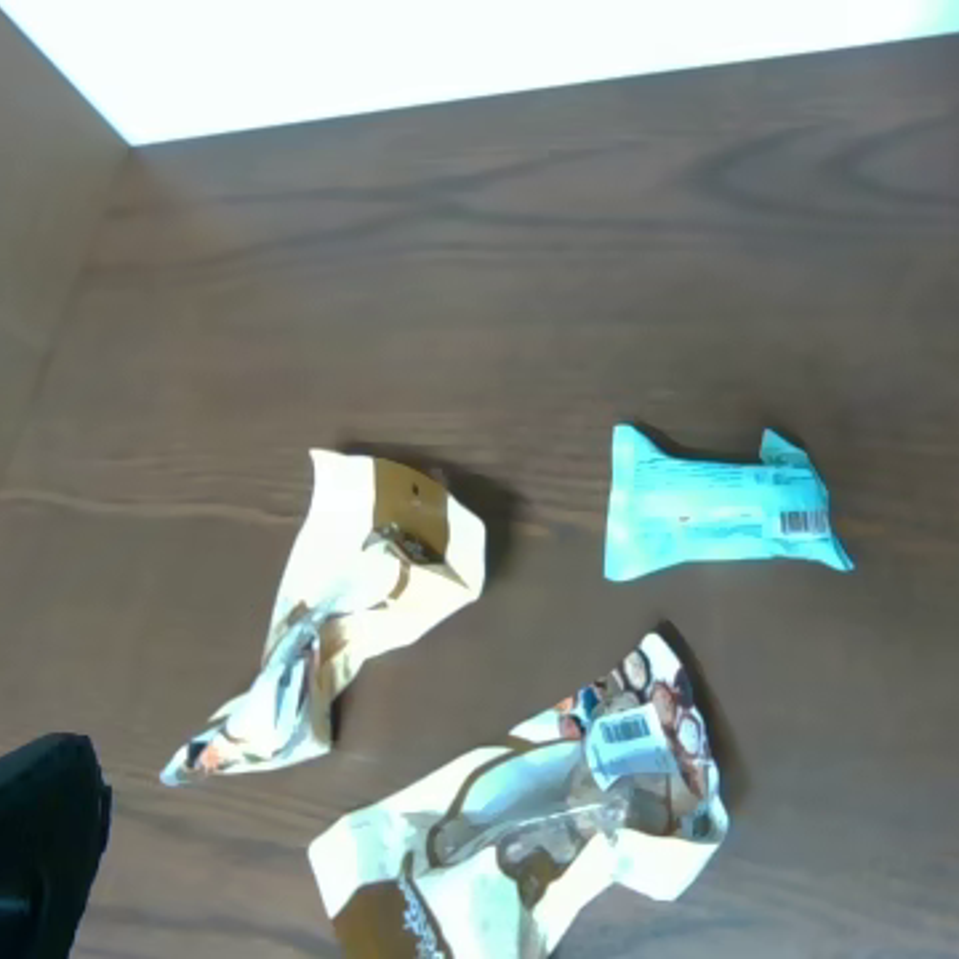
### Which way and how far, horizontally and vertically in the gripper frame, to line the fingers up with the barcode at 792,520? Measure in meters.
Go 0.138 m right and 0.134 m down.

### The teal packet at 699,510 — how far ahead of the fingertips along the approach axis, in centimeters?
About 32.0 cm, forward only.

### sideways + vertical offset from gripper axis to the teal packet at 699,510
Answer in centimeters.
Go 9.5 cm right and 13.6 cm down.

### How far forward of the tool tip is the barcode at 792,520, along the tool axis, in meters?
0.305 m ahead.

